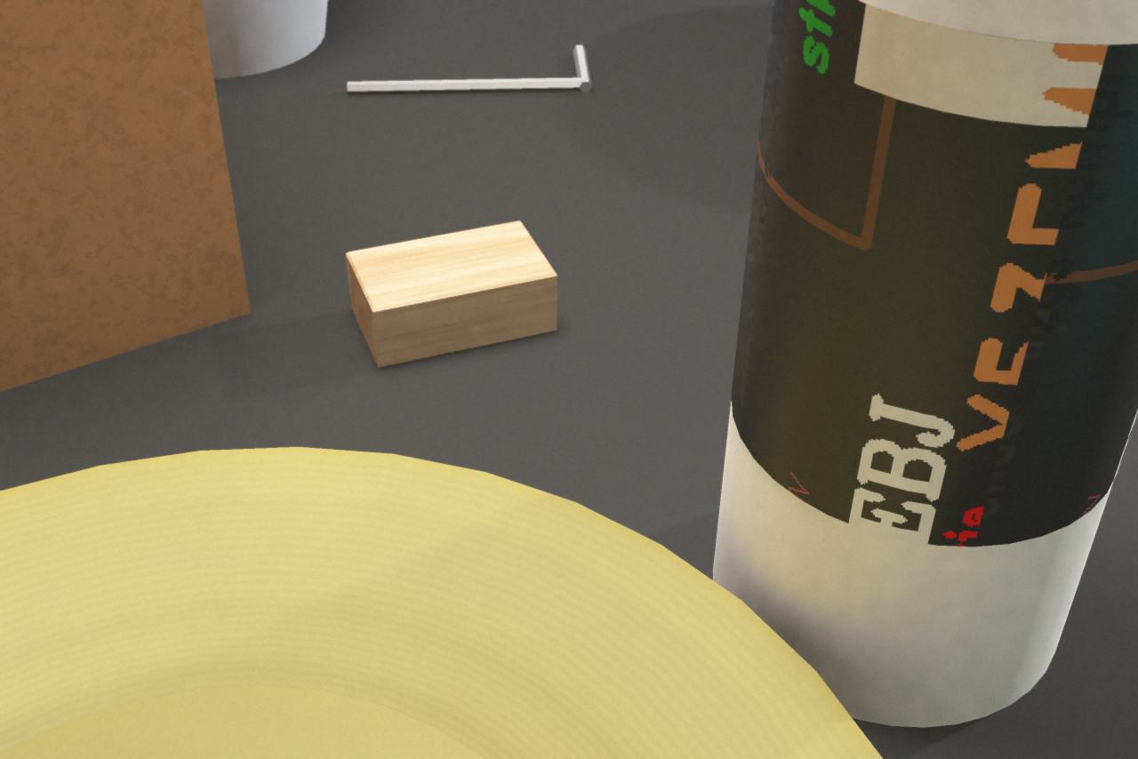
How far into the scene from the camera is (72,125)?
26.0cm

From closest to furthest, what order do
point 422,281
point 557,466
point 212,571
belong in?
point 212,571 → point 557,466 → point 422,281

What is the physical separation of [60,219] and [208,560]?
0.085 metres

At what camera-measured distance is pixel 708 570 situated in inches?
9.56

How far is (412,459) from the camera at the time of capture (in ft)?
0.783

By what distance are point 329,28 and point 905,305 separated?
1.000 feet

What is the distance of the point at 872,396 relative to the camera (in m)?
0.181

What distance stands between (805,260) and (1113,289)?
38 millimetres

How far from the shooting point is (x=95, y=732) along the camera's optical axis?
0.682ft

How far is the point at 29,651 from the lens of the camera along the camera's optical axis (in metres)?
0.214

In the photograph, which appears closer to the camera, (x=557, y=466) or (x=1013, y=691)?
(x=1013, y=691)

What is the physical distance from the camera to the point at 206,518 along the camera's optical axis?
231mm

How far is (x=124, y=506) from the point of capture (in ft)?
0.758

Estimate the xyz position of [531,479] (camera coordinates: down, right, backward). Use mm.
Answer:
(19, -7, -262)

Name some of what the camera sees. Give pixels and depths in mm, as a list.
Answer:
- block (452, 292): 285 mm

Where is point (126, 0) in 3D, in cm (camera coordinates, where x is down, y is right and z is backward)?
(-7.1, -8.3, -25.3)

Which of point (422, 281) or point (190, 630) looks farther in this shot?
point (422, 281)

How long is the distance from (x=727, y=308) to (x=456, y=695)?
0.129 meters
